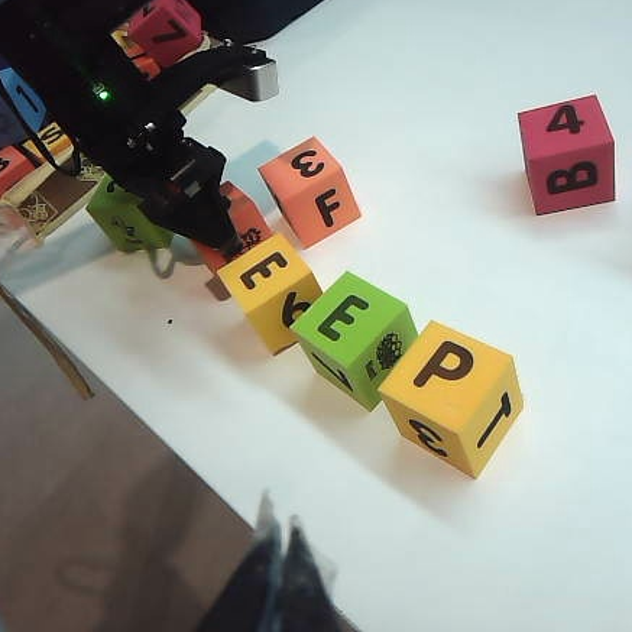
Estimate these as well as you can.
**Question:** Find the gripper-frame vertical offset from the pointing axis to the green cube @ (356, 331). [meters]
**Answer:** 0.133 down

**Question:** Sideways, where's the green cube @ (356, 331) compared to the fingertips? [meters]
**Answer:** 0.011 to the right

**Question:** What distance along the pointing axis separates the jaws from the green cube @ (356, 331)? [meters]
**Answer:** 0.236

